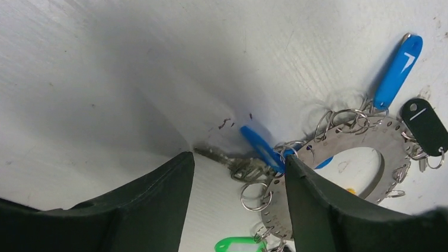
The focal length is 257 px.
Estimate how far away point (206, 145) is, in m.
0.153
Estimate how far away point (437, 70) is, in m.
0.177
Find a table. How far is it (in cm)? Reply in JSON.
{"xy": [114, 68], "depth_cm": 11.2}
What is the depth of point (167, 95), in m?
0.127
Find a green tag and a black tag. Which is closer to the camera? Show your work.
Green tag: at (238, 247), depth ≈ 22.7 cm
Black tag: at (424, 126), depth ≈ 18.9 cm
Comparison: 18.9 < 22.7
Closer to the camera: black tag
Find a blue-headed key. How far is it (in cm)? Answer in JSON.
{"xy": [260, 151], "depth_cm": 16.3}
